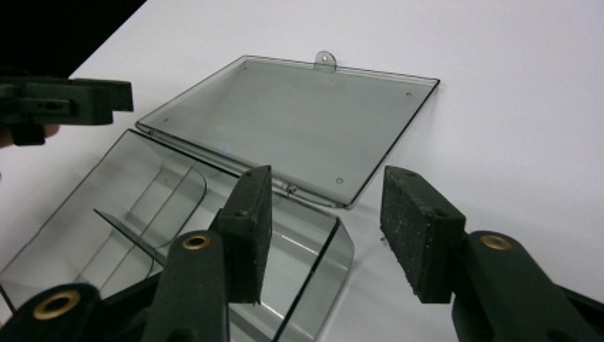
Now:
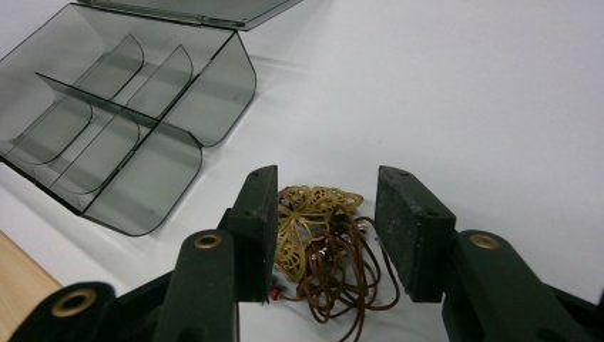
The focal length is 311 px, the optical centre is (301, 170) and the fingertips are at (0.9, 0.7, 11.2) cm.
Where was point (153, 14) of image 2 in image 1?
[223, 168]
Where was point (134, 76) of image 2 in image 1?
[197, 208]
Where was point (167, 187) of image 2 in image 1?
out of view
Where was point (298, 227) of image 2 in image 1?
out of view
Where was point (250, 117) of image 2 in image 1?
[347, 299]
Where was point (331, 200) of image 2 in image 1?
out of view
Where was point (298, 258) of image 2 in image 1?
out of view
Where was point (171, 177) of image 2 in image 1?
out of view
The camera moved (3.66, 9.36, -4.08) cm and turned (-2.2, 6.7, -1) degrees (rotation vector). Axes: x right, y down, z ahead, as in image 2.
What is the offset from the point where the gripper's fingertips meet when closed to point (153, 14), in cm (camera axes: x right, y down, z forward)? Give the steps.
Match in image 1: (223, 168)
Lens distortion: small
Without the rotation = (223, 168) rotated by (2.2, -6.7, 1) degrees = (183, 154)
Shift in y = 154 - 14 = 140 px
Pixels from centre = 154 - 170 = -16 px
Depth = (focal length × move down - pixels from centre × move ahead) / shift = (311 × 9.36 - (-16) × (-4.08)) / 140 = (2910.96 - 65.28) / 140 = 2845.68 / 140 = 20.3 cm
Right of the camera ≈ -9.8 cm
Down from the camera ≈ -10.3 cm
From the fingertips = (right, down, depth) - fingertips = (-9.8, -10.3, 20.3) - (0.9, 0.7, 11.2) = (-10.7, -11.0, 9.1) cm
Between the fingers? no
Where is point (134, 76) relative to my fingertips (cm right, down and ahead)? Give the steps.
Match in image 1: (197, 208)
Lens distortion: small
Without the rotation = (197, 208) rotated by (2.2, -6.7, 1) degrees = (155, 195)
Shift in y = 195 - 76 = 119 px
Pixels from centre = 195 - 170 = 25 px
Depth = (focal length × move down - pixels from centre × move ahead) / shift = (311 × 9.36 - 25 × (-4.08)) / 119 = (2910.96 - (-102)) / 119 = 3012.96 / 119 = 25.3 cm
Right of the camera ≈ -13.7 cm
Down from the camera ≈ -7.8 cm
From the fingertips = (right, down, depth) - fingertips = (-13.7, -7.8, 25.3) - (0.9, 0.7, 11.2) = (-14.6, -8.5, 14.1) cm
Between the fingers? no
